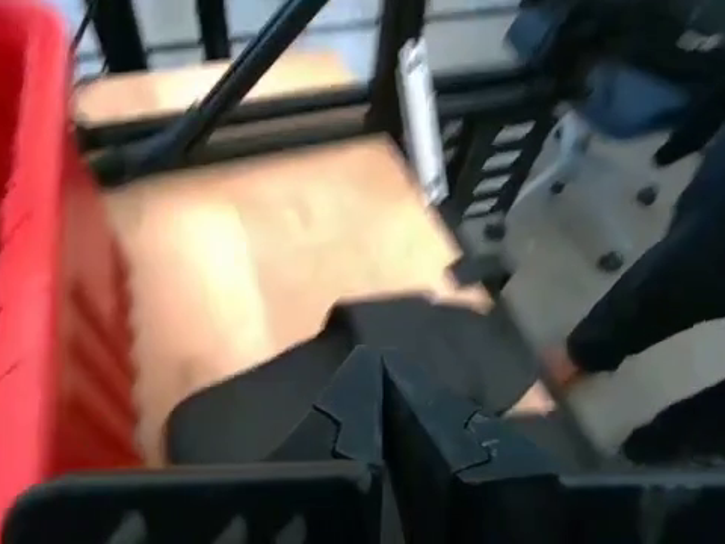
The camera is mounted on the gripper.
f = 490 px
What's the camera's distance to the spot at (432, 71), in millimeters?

604 millimeters.

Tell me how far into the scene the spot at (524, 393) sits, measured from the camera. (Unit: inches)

13.5 inches.

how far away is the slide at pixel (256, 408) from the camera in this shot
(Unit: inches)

13.0 inches.

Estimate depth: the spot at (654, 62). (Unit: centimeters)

120.5 centimeters.

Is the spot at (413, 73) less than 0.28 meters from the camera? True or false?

False.

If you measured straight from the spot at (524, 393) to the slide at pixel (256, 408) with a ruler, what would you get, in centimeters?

18.6 centimeters.

